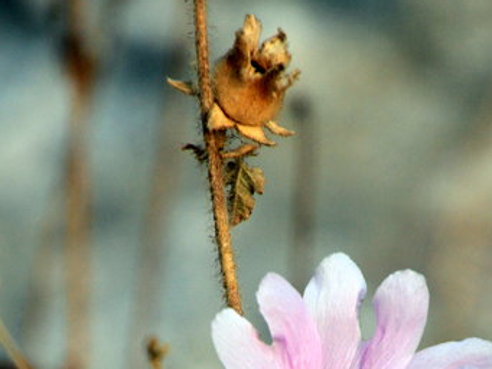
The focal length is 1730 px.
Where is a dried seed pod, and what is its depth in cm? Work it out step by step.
Pixel: (251, 84)
Opposite edges: (244, 136), (257, 19)
Span in pixels = √((257 − 244)² + (136 − 19)²) = 118 px
Actual span ≈ 2.1 cm
Distance from the camera = focal length × actual span / span in pixels = 1730 × 2.1 / 118 = 30.8 cm
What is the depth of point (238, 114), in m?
0.314
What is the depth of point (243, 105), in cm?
31.3
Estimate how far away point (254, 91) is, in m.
0.312
